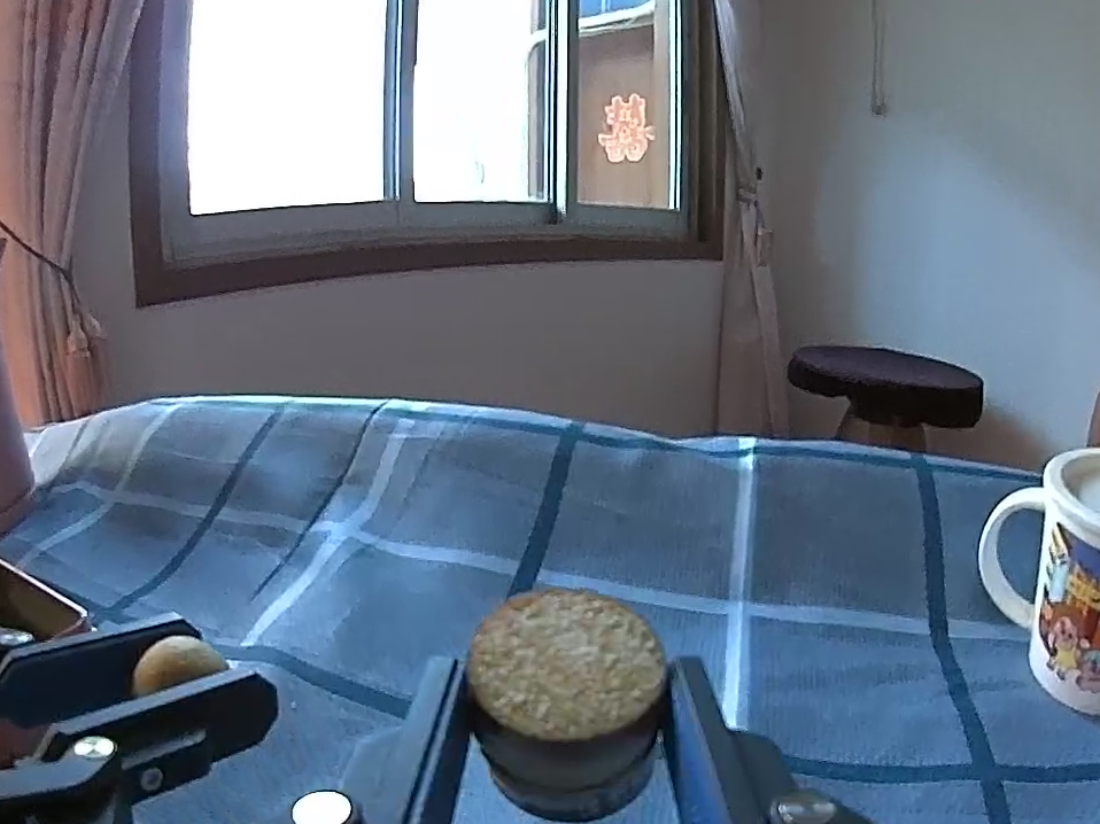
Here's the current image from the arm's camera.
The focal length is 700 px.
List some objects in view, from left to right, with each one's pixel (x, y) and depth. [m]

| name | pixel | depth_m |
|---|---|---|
| round brown nut | [168, 662] | 0.138 |
| round brown nut | [566, 686] | 0.110 |
| dark round stool | [892, 396] | 1.816 |

